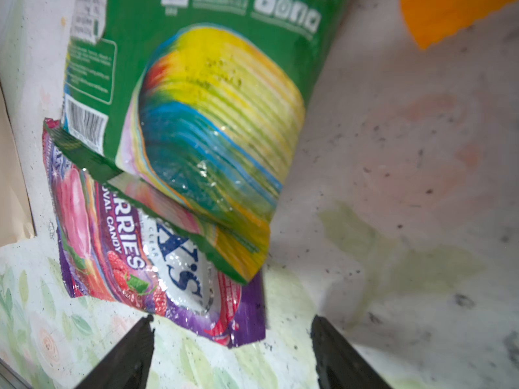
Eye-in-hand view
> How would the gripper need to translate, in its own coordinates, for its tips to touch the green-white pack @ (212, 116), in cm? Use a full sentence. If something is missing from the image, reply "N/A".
It's 0 centimeters to the left, 8 centimeters up and 1 centimeter forward.
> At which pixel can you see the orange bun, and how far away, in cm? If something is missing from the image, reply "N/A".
N/A
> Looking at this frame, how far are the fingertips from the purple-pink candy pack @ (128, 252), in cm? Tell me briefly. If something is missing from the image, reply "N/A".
7 centimeters, roughly.
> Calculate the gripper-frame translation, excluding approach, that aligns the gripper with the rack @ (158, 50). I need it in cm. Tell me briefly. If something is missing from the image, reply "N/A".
N/A
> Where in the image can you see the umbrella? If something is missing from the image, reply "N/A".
N/A
